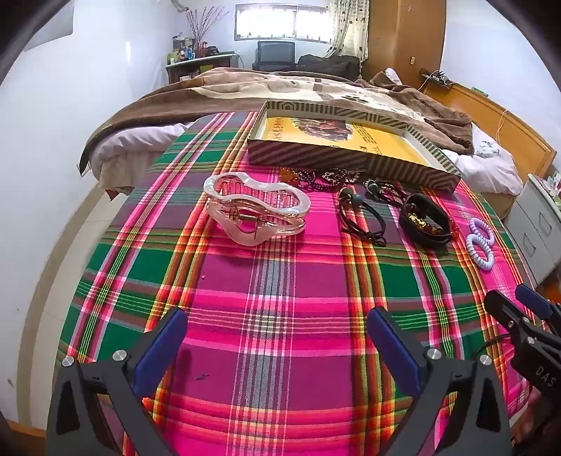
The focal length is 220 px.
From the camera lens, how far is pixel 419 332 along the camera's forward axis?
127 millimetres

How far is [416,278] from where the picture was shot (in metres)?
0.158

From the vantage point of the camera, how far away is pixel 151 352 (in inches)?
2.75

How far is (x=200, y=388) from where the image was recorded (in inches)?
4.08

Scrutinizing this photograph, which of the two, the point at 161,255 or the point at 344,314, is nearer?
the point at 344,314

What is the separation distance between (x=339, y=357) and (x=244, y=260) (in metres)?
0.099

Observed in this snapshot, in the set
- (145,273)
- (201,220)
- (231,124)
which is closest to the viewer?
(145,273)

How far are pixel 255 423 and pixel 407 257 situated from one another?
0.587 feet

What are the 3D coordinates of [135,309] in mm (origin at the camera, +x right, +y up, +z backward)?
(-108, -48, -132)

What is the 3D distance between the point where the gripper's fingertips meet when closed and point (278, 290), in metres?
0.020

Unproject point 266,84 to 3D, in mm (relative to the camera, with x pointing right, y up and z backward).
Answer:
(-50, 701, -745)

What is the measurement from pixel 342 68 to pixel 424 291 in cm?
245.9

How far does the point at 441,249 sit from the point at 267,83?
0.934m

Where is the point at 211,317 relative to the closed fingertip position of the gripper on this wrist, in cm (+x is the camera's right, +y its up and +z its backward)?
(-4.5, -1.3, -0.5)

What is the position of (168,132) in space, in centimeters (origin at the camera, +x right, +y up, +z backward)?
(-27.7, 28.7, -44.2)

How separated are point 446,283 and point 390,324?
4.77 inches

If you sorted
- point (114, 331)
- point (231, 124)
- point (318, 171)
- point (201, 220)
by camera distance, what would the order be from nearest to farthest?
point (114, 331) → point (201, 220) → point (318, 171) → point (231, 124)

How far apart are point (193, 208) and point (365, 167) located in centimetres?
21.2

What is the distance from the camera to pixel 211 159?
0.884ft

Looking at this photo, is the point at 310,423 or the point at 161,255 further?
the point at 161,255

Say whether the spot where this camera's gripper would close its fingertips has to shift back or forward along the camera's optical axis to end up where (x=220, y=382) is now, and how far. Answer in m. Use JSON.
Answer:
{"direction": "back", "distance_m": 0.023}

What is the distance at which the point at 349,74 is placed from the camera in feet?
5.455

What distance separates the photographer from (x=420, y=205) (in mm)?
197

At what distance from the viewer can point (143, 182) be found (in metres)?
0.237

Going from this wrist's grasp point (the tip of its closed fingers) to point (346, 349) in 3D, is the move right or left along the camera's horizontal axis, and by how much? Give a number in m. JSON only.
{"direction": "right", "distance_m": 0.044}

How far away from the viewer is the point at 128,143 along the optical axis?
423 millimetres
